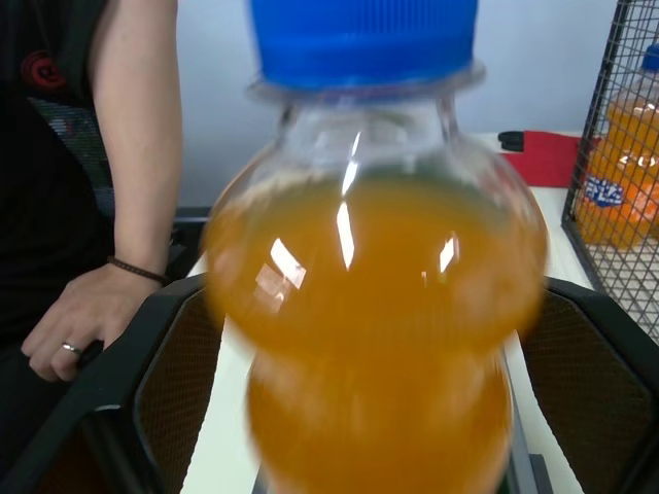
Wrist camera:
Input: the depth at the spot at pixel <164, 241> (mm)? Digits only.
Output: 430
Input: Could you estimate how much farther the spot at pixel <116, 290> is from the camera than the spot at pixel <170, 347> (mm)? Digits only.
Output: 321
Input: How far is the spot at pixel <164, 241> located from the spot at pixel <560, 432> (mm)? Digits only.
Output: 416
Input: What's the distance from my viewpoint to the spot at pixel <560, 432> (mm)? Digits only.
Output: 78
Input: What's the camera's distance to the spot at pixel <155, 259> (mm)? Digits only.
Output: 425
Input: Tell me the distance from the viewpoint to the spot at pixel <122, 269>. [mm] Digits only.
Output: 404
